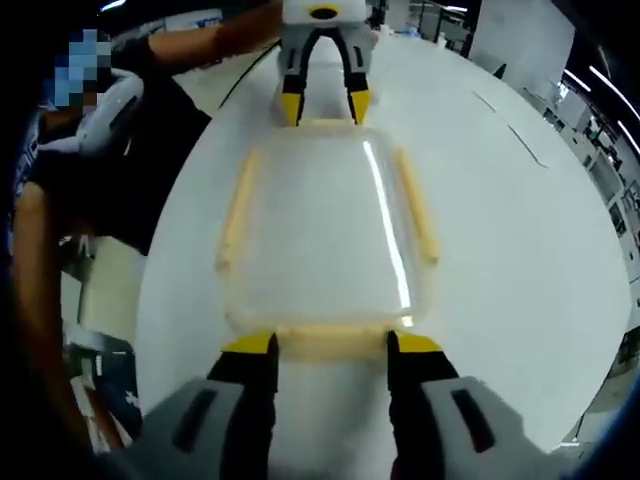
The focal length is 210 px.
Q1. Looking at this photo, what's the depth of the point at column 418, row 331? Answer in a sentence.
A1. Relative to the camera, the point at column 418, row 331 sits at a depth of 12.1 centimetres.

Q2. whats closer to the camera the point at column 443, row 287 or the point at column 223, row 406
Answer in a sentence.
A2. Between the point at column 443, row 287 and the point at column 223, row 406, the lens is nearest to the point at column 223, row 406.

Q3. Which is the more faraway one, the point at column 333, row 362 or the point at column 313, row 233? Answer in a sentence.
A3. Between the point at column 333, row 362 and the point at column 313, row 233, the more distant from the lens is the point at column 313, row 233.

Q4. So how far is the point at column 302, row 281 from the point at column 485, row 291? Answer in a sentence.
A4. The vector from the point at column 302, row 281 to the point at column 485, row 291 has a length of 14.2 centimetres.

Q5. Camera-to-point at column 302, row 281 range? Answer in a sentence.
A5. The distance from the camera to the point at column 302, row 281 is 13.7 centimetres.

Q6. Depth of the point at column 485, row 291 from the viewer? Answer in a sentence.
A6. The point at column 485, row 291 has a depth from the camera of 13.2 centimetres.

